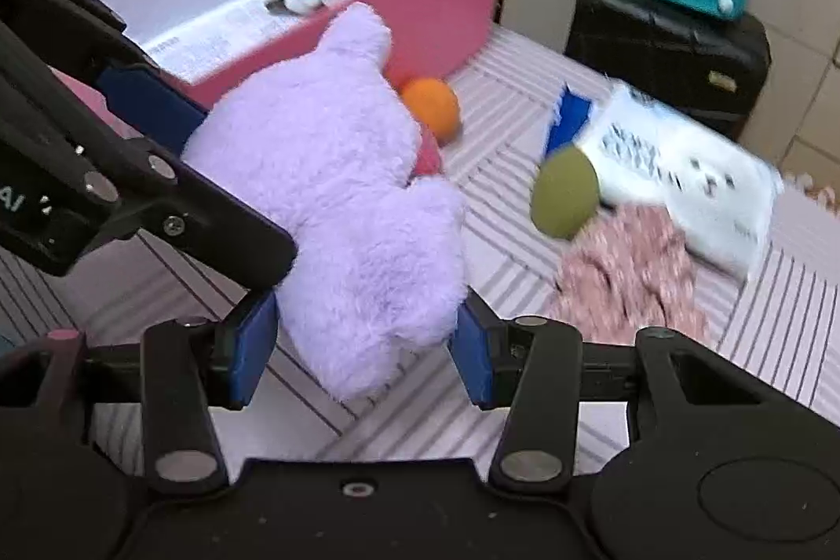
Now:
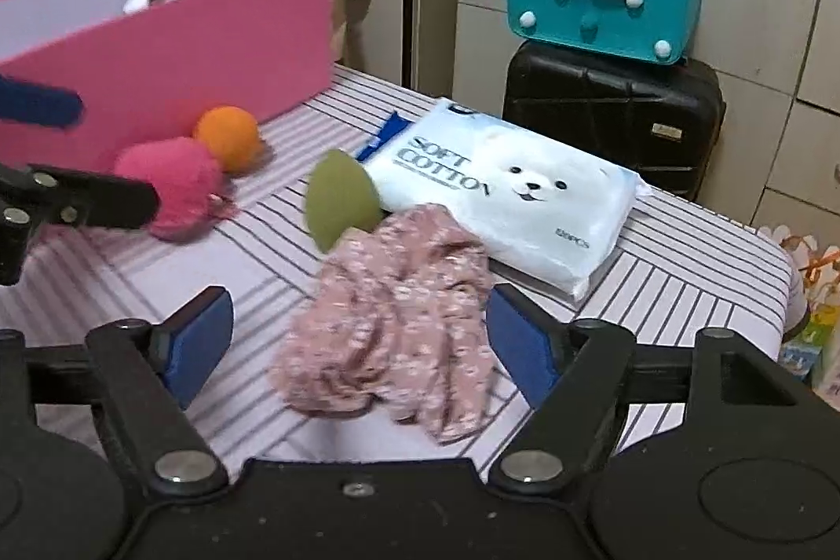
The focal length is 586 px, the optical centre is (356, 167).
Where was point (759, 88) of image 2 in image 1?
[800, 46]
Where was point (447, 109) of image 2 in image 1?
[629, 96]
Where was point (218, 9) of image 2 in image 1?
out of view
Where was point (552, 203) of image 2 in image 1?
[727, 200]
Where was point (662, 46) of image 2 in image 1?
[725, 1]
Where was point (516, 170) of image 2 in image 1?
[695, 164]
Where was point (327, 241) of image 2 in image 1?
[555, 226]
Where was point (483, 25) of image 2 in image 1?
out of view
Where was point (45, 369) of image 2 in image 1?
on the gripper
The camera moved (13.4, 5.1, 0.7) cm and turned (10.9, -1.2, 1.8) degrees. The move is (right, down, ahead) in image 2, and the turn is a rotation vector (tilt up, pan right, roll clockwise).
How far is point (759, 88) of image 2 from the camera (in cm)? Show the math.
Match in image 1: (800, 46)
Lens distortion: too large to triangulate
Depth ~ 86.6 cm
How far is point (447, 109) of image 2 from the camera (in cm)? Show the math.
Match in image 1: (629, 96)
Lens distortion: too large to triangulate
Depth ~ 35.0 cm
